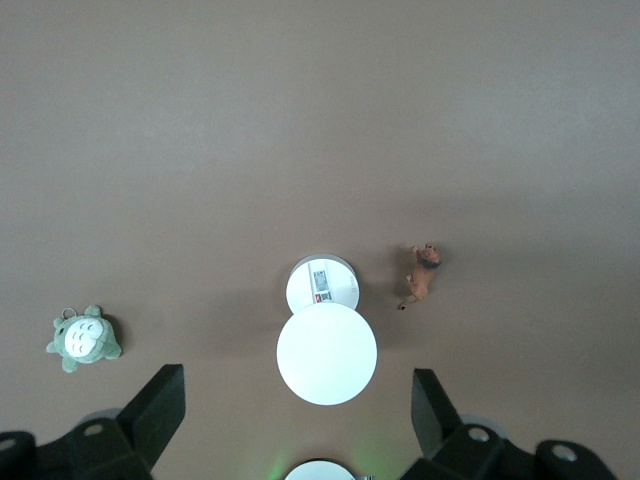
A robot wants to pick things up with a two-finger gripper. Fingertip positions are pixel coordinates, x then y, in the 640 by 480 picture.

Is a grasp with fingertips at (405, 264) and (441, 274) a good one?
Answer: Yes

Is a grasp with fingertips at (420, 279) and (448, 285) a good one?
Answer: No

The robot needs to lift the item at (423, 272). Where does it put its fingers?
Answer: [[408, 270], [438, 274]]

